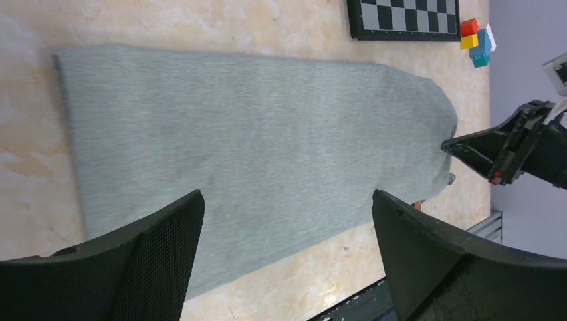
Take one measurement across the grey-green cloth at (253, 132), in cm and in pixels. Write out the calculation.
Actual span ≈ 25.5 cm
Endpoints: (244, 274), (258, 56)
Span in pixels = √((258 − 244)² + (274 − 56)²) = 218 px
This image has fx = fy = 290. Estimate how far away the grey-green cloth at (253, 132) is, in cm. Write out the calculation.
Distance = focal length × actual span / span in pixels = 290 × 25.5 / 218 = 33.9 cm
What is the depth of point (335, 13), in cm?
40.7
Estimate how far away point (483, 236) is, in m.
0.742
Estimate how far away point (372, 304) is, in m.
0.478
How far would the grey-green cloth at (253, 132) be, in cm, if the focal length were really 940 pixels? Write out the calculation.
Distance = focal length × actual span / span in pixels = 940 × 25.5 / 218 = 110.0 cm
